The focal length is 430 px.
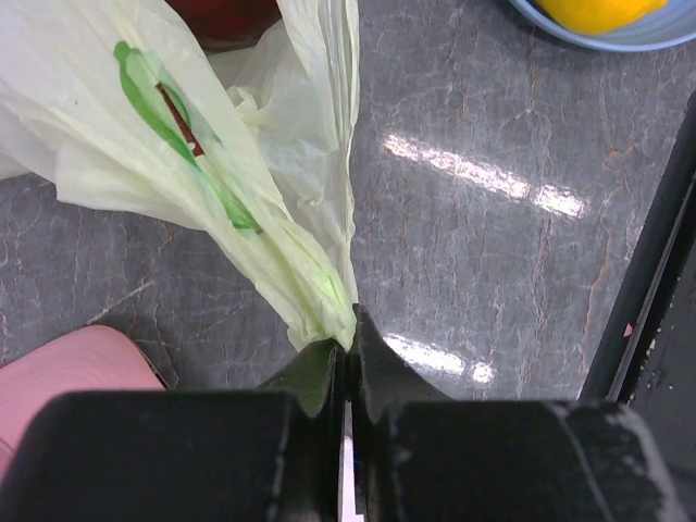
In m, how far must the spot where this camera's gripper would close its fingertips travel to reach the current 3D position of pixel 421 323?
0.136

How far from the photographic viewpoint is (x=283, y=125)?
154 millimetres

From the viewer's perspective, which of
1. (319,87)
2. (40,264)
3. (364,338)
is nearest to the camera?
(364,338)

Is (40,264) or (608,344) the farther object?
(608,344)

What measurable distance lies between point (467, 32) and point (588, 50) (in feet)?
0.262

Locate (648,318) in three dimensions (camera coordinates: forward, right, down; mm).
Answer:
(290, 202, 38)

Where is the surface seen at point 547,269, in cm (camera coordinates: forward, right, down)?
(27.8, 12.7, 0.4)

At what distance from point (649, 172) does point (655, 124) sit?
3.1cm

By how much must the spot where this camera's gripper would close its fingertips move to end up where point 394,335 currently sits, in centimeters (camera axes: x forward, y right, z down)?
(12.6, 2.7, 2.8)

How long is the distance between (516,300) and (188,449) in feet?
0.901

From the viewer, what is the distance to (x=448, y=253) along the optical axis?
27.3cm

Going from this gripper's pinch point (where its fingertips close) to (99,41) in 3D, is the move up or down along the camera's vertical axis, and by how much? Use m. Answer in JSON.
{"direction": "up", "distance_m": 0.083}

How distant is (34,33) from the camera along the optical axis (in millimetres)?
123

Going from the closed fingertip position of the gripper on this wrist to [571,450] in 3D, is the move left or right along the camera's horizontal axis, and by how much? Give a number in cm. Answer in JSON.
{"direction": "right", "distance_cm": 1.8}

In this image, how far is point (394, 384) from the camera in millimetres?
83

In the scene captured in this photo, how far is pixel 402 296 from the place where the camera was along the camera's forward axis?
273 mm

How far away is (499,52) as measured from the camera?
263 millimetres

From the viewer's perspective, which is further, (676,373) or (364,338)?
(676,373)

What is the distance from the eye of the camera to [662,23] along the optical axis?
249mm

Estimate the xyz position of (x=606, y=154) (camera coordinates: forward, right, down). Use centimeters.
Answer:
(27.4, 16.4, -7.0)

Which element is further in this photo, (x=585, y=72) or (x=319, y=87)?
(x=585, y=72)

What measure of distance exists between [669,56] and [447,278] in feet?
0.664

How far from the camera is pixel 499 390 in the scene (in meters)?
0.284

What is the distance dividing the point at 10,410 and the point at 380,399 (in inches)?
10.19

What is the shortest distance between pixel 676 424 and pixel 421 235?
8.83 inches

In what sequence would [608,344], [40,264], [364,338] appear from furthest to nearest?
1. [608,344]
2. [40,264]
3. [364,338]

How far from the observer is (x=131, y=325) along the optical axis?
26.3 centimetres
